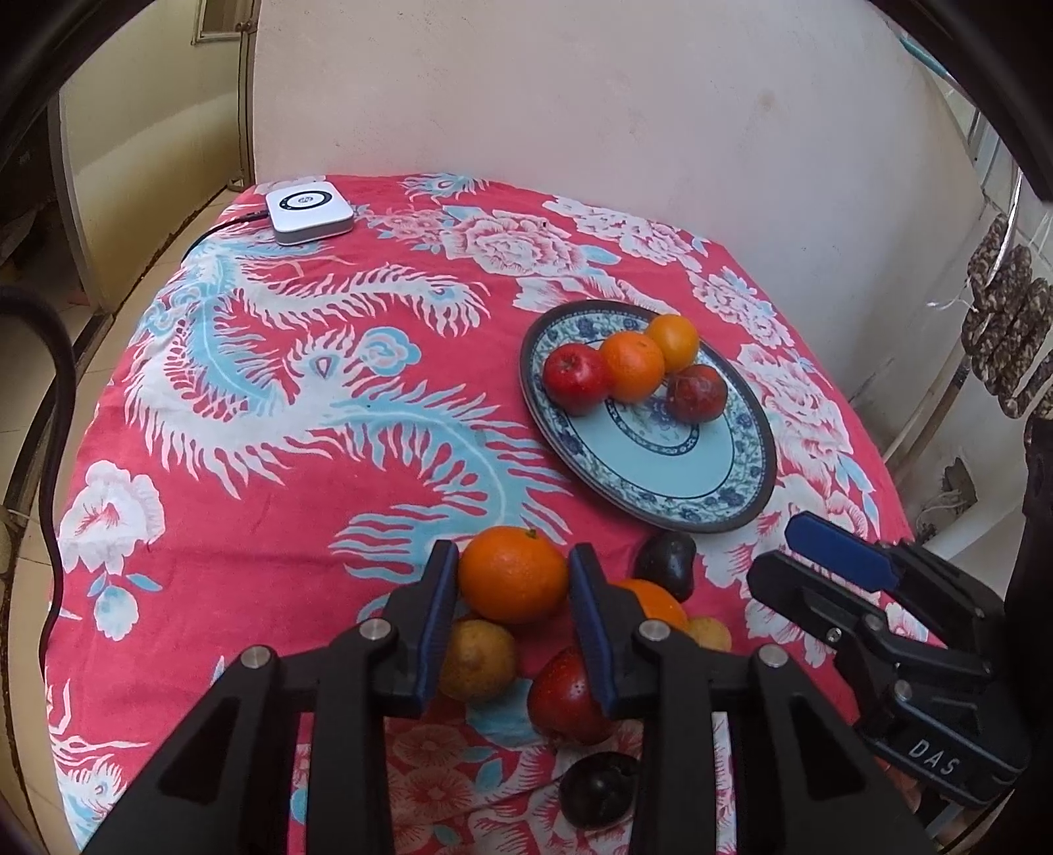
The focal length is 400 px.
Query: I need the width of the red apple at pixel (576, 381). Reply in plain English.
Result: The width of the red apple at pixel (576, 381) is 1.2 inches.
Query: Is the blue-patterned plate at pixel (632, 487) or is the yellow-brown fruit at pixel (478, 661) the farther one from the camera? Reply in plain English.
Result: Between the blue-patterned plate at pixel (632, 487) and the yellow-brown fruit at pixel (478, 661), the object deeper in the scene is the blue-patterned plate.
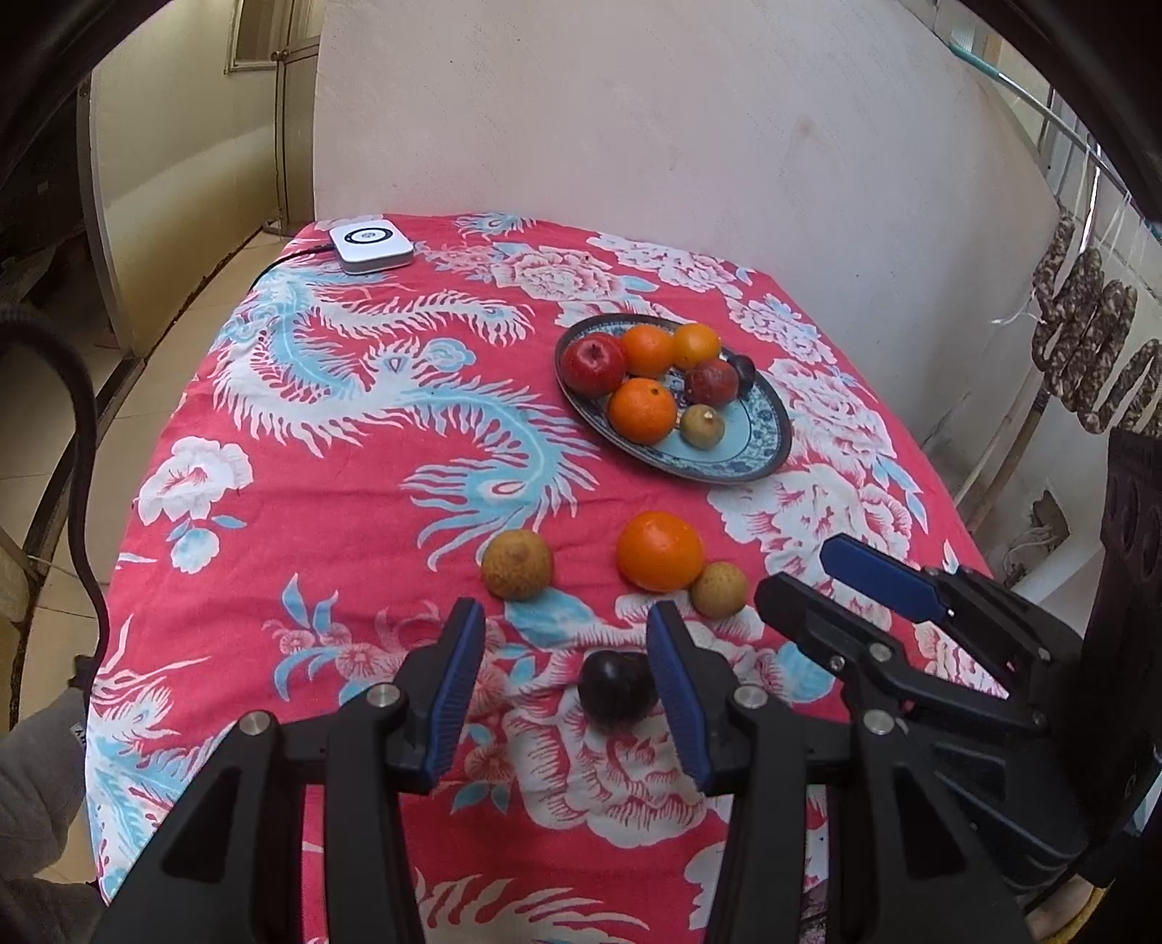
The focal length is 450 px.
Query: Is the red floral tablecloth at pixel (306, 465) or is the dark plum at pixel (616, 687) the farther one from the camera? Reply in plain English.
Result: Between the red floral tablecloth at pixel (306, 465) and the dark plum at pixel (616, 687), the object deeper in the scene is the red floral tablecloth.
